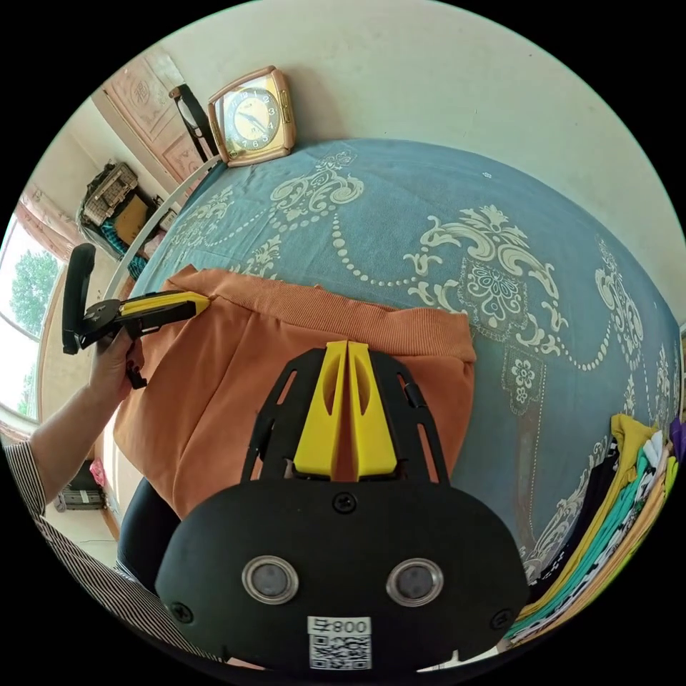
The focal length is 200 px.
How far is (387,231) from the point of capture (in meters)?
0.34

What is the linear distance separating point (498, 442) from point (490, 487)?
0.07 meters

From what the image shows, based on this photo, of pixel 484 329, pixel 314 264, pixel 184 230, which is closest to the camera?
pixel 484 329

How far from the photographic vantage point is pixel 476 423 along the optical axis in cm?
22.4

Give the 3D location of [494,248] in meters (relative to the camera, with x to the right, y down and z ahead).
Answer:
(0.279, -0.188, 0.286)

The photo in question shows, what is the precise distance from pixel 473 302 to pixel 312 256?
0.30m

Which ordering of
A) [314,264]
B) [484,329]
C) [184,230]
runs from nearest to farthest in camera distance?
[484,329]
[314,264]
[184,230]

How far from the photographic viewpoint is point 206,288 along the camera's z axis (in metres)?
0.34

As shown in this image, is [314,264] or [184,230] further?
[184,230]

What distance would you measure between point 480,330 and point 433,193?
1.106 ft

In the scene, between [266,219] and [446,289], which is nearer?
[446,289]

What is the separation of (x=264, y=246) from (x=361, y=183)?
0.942 ft

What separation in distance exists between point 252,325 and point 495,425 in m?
0.39

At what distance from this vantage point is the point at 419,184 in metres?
0.36

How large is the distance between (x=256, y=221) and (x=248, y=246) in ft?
0.32

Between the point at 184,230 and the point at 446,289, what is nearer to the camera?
the point at 446,289

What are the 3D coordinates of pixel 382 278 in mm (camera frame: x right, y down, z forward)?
(60, -116, 316)

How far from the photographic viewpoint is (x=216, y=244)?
0.45 metres

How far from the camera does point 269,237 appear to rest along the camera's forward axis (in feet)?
1.33

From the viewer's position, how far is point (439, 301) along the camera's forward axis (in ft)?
0.93

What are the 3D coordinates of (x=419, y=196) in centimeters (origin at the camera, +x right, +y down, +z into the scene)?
(16.3, -33.9, 35.4)

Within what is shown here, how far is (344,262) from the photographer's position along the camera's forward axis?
1.115 ft

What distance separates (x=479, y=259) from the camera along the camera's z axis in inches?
11.42
